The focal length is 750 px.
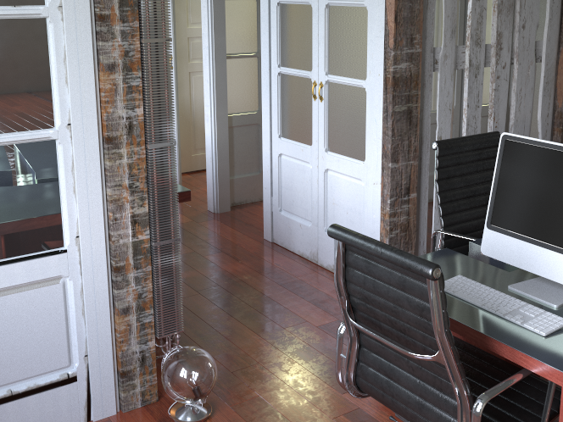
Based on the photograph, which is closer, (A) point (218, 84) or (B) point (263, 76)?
(B) point (263, 76)

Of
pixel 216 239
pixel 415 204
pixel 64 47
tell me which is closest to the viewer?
pixel 64 47

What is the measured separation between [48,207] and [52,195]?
0.15 feet

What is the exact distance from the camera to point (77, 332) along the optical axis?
2.96 meters

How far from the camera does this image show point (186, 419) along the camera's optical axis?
305cm

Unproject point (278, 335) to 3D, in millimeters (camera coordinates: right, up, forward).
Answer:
(-12, -614, 3762)

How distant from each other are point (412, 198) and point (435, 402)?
1.65m

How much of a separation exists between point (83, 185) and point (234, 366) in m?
1.16

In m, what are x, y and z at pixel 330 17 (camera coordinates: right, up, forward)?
(0.27, 1.09, 4.15)

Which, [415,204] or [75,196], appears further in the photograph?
[415,204]

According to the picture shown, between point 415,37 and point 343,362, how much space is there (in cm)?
153

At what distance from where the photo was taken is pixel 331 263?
14.9 ft

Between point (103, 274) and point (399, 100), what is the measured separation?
1.52m

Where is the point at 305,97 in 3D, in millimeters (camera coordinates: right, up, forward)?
(146, 688, 4492)

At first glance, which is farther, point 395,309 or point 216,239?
point 216,239

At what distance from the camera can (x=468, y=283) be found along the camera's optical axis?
242cm

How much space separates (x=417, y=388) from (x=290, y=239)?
2.77 meters

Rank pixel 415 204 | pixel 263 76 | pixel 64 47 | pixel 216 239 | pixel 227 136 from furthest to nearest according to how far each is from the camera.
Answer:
1. pixel 227 136
2. pixel 216 239
3. pixel 263 76
4. pixel 415 204
5. pixel 64 47

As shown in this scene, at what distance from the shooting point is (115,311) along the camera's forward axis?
3018mm

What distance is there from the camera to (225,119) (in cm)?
556

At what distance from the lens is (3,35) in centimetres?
256

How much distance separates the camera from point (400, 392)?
2.21 m

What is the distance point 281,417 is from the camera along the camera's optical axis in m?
3.08
